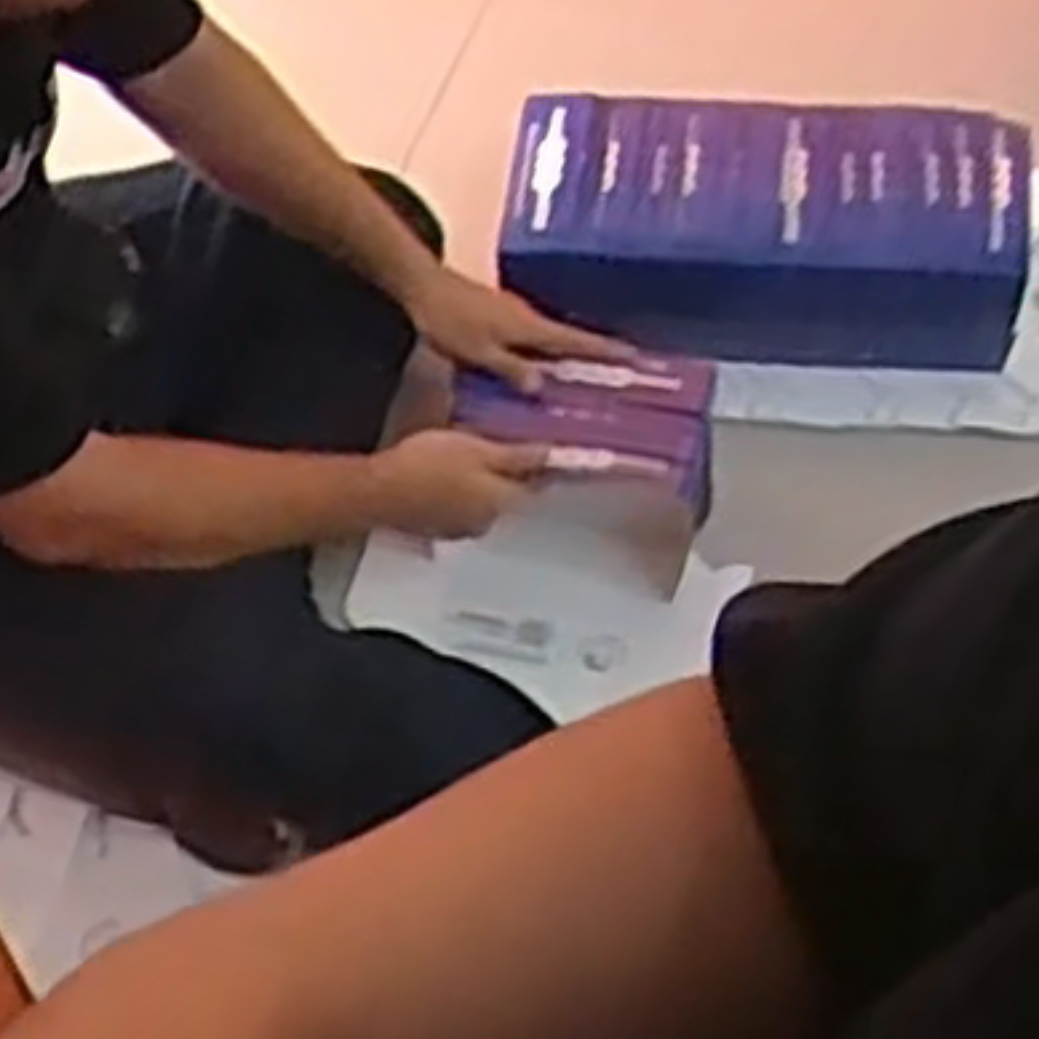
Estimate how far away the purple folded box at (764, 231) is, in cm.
151.7
